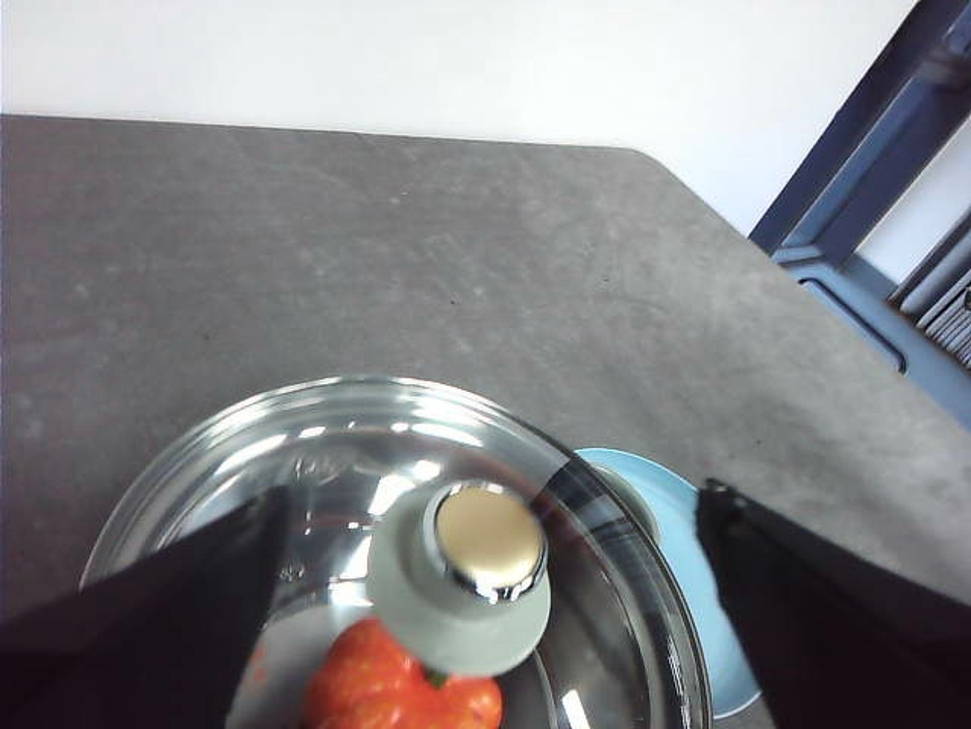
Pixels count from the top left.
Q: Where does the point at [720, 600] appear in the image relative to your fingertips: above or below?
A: below
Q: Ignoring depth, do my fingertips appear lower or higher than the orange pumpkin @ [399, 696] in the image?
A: higher
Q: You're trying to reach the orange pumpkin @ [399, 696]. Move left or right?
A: left
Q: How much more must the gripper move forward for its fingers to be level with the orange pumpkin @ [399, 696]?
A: 0.092 metres
